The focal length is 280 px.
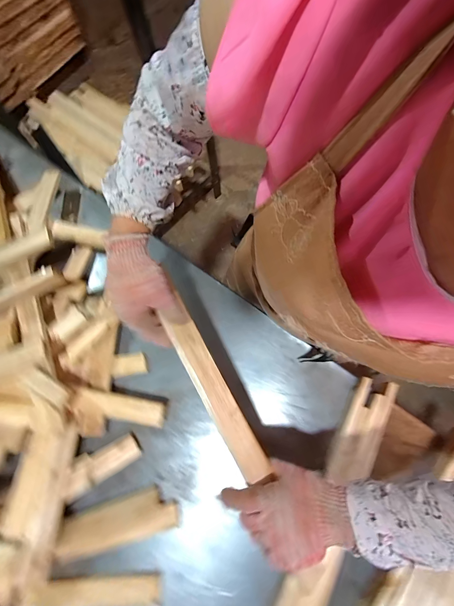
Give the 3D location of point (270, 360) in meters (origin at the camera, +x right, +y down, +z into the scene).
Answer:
(0.093, 0.124, 0.591)

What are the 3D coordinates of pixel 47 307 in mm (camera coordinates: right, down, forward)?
(-398, 10, 610)

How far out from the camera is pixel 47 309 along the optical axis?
0.611m

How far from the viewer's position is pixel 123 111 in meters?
1.080

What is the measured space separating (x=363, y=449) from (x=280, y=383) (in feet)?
0.595

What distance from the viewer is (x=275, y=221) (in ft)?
0.829

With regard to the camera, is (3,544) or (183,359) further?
(3,544)

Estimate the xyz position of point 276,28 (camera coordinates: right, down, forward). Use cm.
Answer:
(2.6, -14.1, 14.1)

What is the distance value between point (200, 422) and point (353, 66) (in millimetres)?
569

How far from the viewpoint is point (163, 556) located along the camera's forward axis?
0.477 m

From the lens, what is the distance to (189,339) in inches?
15.47

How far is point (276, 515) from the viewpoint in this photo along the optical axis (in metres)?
0.322

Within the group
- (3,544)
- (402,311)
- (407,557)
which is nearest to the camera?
(402,311)

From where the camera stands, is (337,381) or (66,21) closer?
(337,381)

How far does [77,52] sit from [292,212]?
7.772 feet

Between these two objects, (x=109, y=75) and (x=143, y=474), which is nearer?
(x=143, y=474)

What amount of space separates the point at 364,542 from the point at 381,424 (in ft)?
0.805

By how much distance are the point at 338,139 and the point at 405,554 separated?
0.405 metres

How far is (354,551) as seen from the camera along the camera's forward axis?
307 mm

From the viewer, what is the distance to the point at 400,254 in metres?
0.181

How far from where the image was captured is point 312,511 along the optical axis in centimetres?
32.3

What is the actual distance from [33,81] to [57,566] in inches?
90.62

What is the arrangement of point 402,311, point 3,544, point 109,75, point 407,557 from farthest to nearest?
point 109,75
point 3,544
point 407,557
point 402,311
